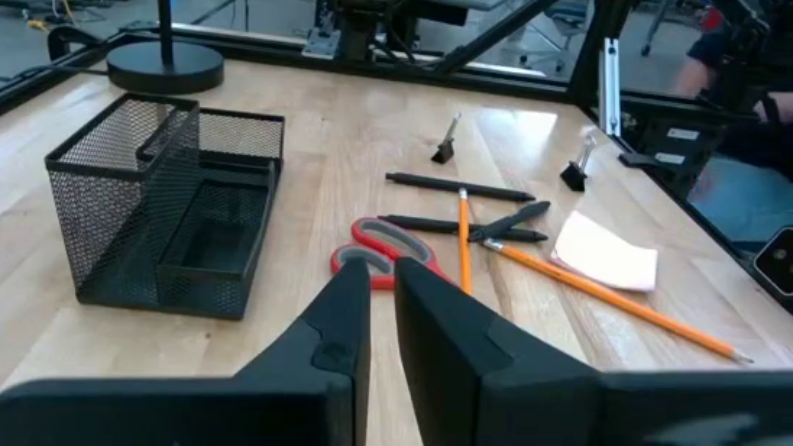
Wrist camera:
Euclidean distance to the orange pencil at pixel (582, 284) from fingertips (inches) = 11.6
